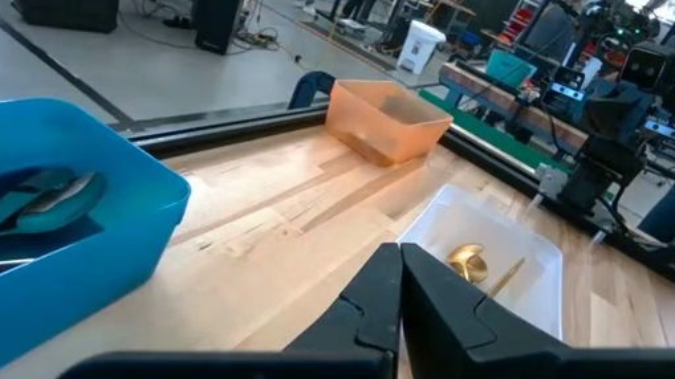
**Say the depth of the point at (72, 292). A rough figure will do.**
About 0.2 meters

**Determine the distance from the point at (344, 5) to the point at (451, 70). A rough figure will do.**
About 4.1 meters

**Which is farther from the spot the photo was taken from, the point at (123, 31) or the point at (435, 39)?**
The point at (435, 39)

